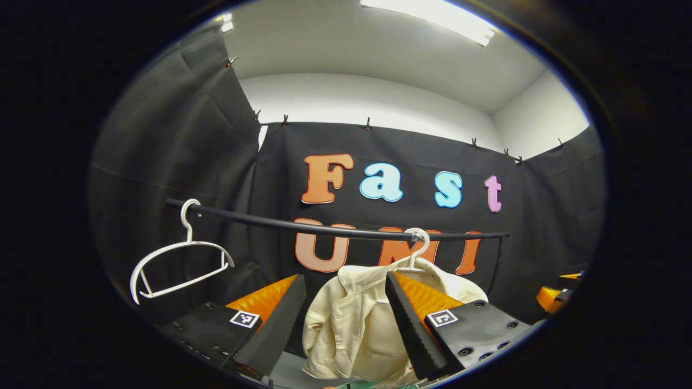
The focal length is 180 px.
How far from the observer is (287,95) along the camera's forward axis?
138.3 cm

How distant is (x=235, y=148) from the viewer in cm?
80.6

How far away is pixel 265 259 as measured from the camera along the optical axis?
0.813 meters

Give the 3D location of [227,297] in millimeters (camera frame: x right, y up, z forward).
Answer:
(-612, -591, 575)

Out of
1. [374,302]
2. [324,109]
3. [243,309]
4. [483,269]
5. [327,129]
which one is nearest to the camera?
[243,309]

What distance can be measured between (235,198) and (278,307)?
35.59 inches

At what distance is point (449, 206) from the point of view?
2.683 ft

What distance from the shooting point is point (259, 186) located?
0.938 m

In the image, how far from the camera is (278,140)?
3.342ft

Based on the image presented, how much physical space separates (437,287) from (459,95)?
101.52 inches

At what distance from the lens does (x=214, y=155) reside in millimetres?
617

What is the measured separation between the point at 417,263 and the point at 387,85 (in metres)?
2.046

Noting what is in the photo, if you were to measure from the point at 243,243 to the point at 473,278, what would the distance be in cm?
126.9

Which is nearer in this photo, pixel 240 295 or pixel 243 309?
pixel 243 309

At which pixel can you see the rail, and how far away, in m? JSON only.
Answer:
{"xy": [335, 231], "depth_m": 0.268}

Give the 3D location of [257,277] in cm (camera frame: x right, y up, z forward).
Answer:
(-50.9, -52.3, 78.1)

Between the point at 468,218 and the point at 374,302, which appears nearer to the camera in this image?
the point at 374,302

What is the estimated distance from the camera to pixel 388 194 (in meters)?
0.859
